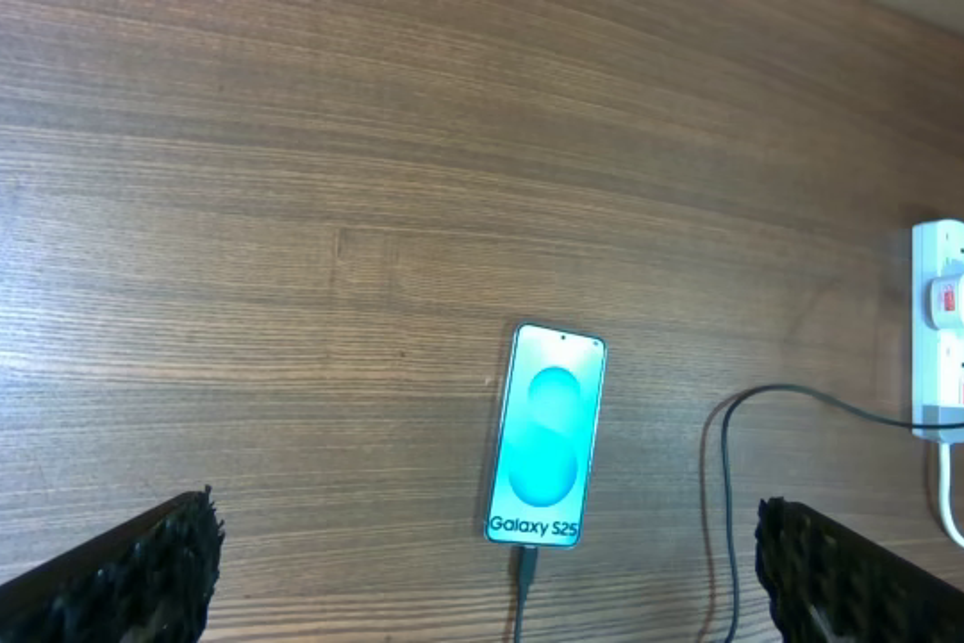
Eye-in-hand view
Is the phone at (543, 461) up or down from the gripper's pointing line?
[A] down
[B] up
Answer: A
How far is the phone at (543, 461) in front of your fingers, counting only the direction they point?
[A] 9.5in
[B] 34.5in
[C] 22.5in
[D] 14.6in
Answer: A
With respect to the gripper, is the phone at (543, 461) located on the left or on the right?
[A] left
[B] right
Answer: B
